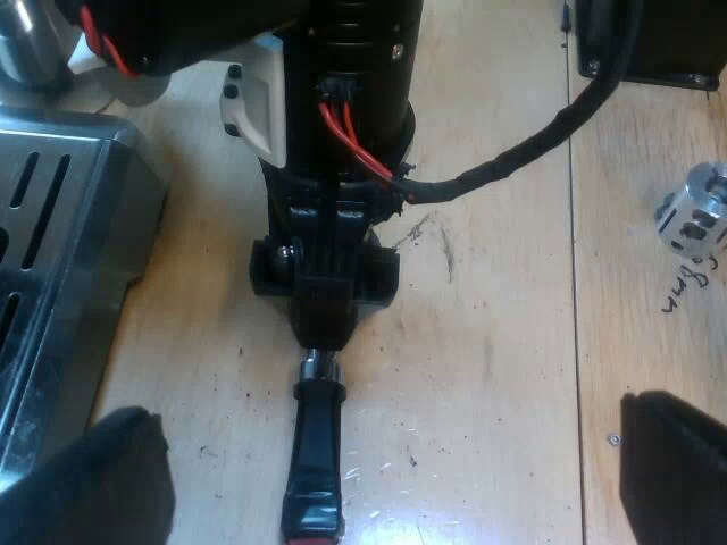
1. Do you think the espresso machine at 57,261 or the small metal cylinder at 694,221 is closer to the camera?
espresso machine
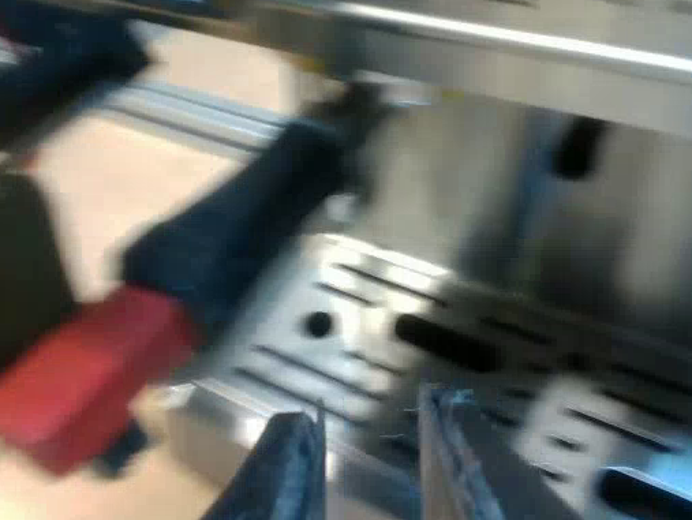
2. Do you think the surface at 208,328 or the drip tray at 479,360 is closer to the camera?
surface at 208,328
